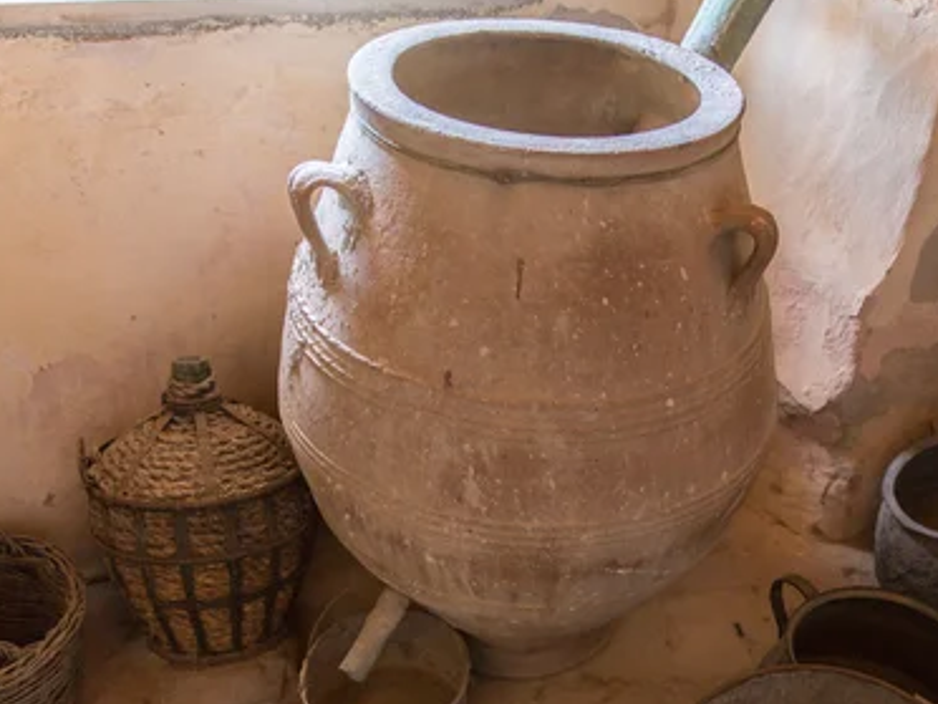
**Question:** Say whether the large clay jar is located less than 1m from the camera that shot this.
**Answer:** no

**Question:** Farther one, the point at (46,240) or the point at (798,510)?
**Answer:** the point at (798,510)

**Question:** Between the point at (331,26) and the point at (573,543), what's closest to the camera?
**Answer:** the point at (573,543)

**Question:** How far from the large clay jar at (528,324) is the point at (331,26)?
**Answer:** 0.75m

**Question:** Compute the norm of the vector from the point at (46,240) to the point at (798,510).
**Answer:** 1.30m

